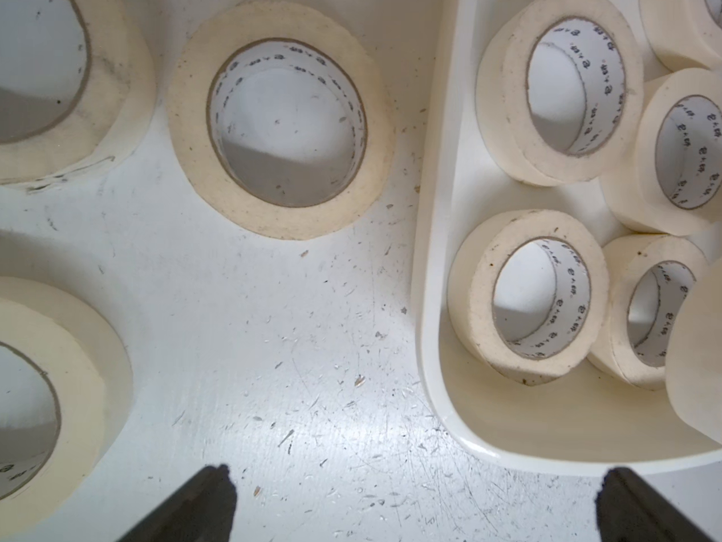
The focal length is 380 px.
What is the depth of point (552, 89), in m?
0.284
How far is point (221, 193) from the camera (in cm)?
19.3
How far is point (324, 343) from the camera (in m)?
0.255
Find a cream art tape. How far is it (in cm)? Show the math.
Pixel: (573, 23)
Opposite edges: (477, 85), (643, 85)
Apparent size = 643 - 477 = 166 px
Actual size ≈ 11.7 cm
Distance from the camera = focal length · actual size / apparent size = 380 · 11.7 / 166 = 26.8 cm
